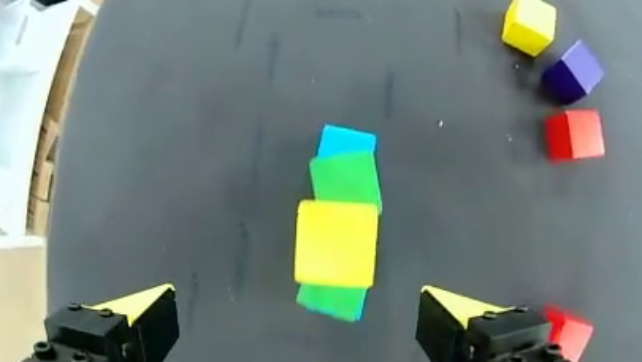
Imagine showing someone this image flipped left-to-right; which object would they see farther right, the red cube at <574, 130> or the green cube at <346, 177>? the green cube
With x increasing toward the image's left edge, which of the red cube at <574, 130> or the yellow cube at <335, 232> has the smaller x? the red cube
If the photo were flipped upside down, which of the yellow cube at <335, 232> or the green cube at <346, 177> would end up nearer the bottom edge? the green cube
